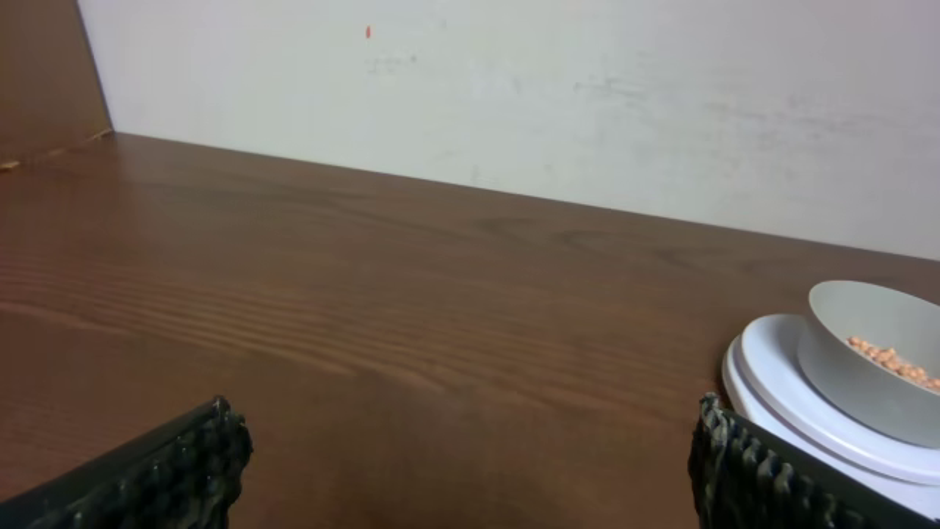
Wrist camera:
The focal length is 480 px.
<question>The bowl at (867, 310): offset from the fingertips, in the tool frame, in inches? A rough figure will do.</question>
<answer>Shift 11 in right, 4 in down and 9 in forward.</answer>
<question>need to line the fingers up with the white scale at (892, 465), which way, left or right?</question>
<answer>That's right.</answer>
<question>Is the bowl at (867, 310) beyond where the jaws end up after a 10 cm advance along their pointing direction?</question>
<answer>Yep.</answer>
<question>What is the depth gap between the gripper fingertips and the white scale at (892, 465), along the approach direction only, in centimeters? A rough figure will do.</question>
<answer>Approx. 12 cm.</answer>
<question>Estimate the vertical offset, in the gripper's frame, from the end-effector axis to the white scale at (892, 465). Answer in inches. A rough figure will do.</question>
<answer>You'd move 6 in down.</answer>
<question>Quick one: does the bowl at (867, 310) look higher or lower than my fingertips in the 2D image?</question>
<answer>The bowl at (867, 310) is higher in the 2D image.</answer>
